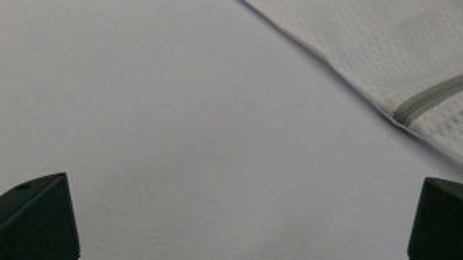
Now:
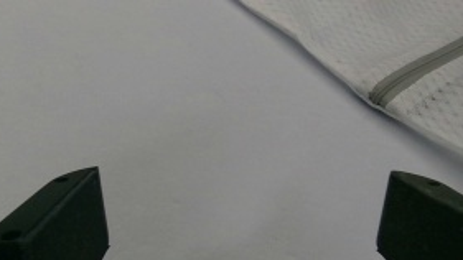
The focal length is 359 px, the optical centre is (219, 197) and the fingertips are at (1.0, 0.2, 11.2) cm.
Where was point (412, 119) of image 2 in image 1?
[435, 138]
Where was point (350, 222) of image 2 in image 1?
[372, 234]
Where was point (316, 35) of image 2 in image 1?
[344, 57]
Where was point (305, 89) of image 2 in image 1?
[331, 106]
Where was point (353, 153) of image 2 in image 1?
[376, 168]
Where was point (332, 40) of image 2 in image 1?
[358, 62]
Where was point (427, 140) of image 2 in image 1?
[449, 159]
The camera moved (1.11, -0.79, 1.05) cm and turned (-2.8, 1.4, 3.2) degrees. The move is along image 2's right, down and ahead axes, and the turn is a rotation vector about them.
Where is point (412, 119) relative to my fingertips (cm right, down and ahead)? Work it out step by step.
Same point in image 1: (435, 138)
Lens distortion: small
Corrected for the turn = (435, 138) rotated by (2.8, -1.4, -3.2) degrees = (421, 109)
Parallax in y = 109 - 119 = -10 px
Pixels from centre = 109 - 197 = -88 px
Depth = (focal length * move down - pixels from centre * move ahead) / parallax = (359 * (-0.79) - (-88) * 1.05) / (-10) = (-283.61 - (-92.4)) / (-10) = -191.21 / (-10) = 19.1 cm
Right of the camera = (x - centre x) * depth / focal length = (412 - 219) * 19.1 / 359 = 10.3 cm
Down from the camera = (y - centre y) * depth / focal length = (119 - 197) * 19.1 / 359 = -4.1 cm
Offset = (right, down, depth) - fingertips = (10.3, -4.1, 19.1) - (1.0, 0.2, 11.2) = (9.3, -4.3, 7.9) cm
Between the fingers? no
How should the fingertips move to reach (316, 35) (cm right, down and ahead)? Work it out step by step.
Same point in image 1: (344, 57)
Lens distortion: small
Corrected for the turn = (344, 57) rotated by (2.8, -1.4, -3.2) degrees = (328, 31)
Parallax in x = 328 - 316 = 12 px
Pixels from centre = 328 - 219 = 109 px
Depth = (focal length * move right - pixels from centre * move ahead) / parallax = (359 * 1.11 - 109 * 1.05) / 12 = (398.49 - 114.45) / 12 = 284.04 / 12 = 23.7 cm
Right of the camera = (x - centre x) * depth / focal length = (316 - 219) * 23.7 / 359 = 6.4 cm
Down from the camera = (y - centre y) * depth / focal length = (35 - 197) * 23.7 / 359 = -10.7 cm
Offset = (right, down, depth) - fingertips = (6.4, -10.7, 23.7) - (1.0, 0.2, 11.2) = (5.4, -10.9, 12.5) cm
Between the fingers? no
